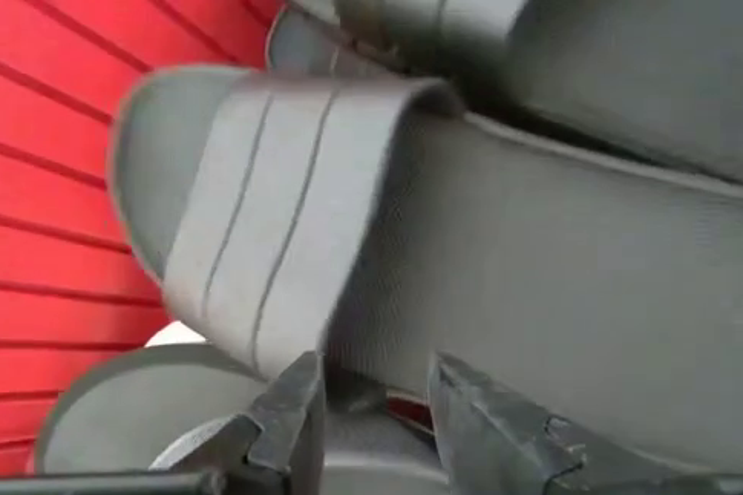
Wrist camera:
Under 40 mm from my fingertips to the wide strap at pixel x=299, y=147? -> Nope.
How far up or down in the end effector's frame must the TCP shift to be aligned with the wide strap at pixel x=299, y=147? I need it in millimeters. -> Up: 41 mm.
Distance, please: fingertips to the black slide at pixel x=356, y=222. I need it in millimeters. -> Approx. 51 mm.
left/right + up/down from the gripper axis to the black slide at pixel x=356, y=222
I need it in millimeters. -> Left: 3 mm / up: 22 mm.
